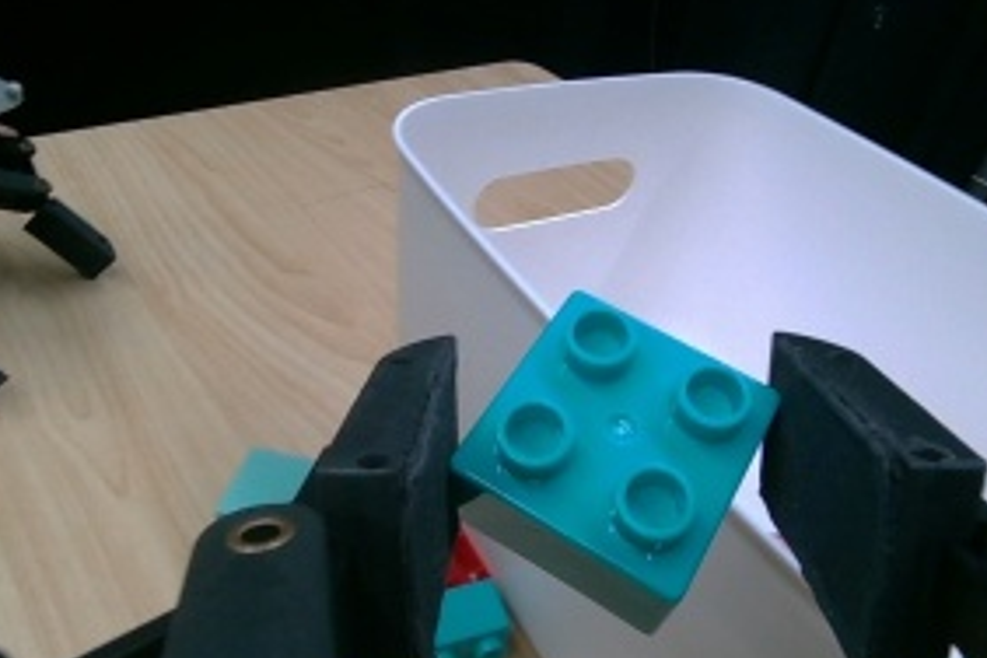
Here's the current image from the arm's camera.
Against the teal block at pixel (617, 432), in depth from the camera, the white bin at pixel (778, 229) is farther.
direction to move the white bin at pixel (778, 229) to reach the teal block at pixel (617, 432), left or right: left
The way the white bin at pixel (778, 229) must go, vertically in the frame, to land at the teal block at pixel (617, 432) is down.
